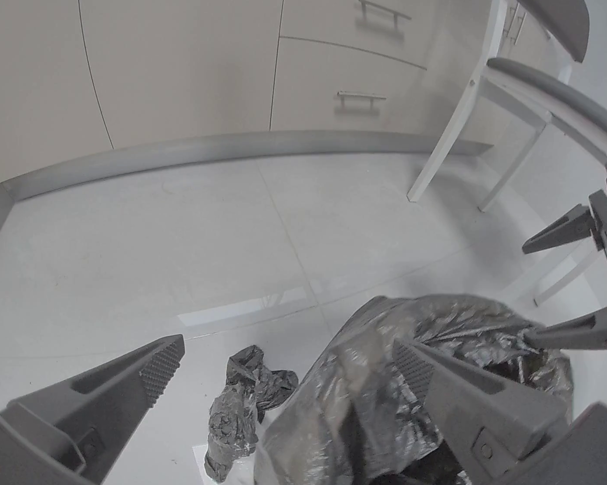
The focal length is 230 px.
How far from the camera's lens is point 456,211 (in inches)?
25.87

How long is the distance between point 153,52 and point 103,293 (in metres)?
0.45

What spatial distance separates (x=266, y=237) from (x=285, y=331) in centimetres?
19.3

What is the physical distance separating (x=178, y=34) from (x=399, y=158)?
80.4 centimetres

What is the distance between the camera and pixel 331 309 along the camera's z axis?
0.38 m

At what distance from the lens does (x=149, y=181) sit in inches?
19.19

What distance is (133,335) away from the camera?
0.28m

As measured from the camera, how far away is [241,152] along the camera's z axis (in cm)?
59.8

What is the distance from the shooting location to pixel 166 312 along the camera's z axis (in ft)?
1.04

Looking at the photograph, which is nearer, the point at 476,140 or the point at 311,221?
the point at 311,221

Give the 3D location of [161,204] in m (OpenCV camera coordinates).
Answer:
(-0.324, -0.086, 0.452)

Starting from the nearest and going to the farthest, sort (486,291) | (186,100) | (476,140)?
(186,100) < (486,291) < (476,140)

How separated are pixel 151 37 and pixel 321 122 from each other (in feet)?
1.44

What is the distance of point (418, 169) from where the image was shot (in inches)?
30.64

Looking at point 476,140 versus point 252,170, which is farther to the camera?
point 476,140

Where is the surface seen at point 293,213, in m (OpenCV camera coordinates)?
(-0.022, -0.065, 0.509)

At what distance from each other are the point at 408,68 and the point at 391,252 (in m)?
0.51

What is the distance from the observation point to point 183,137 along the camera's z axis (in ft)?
1.44

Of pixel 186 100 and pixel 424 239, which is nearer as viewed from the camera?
pixel 186 100

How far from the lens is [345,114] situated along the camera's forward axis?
21.83 inches

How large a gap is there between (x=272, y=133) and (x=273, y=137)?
0.047 feet

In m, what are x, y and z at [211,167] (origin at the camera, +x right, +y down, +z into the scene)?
(-0.250, -0.206, 0.565)

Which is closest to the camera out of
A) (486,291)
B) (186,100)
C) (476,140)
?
(186,100)
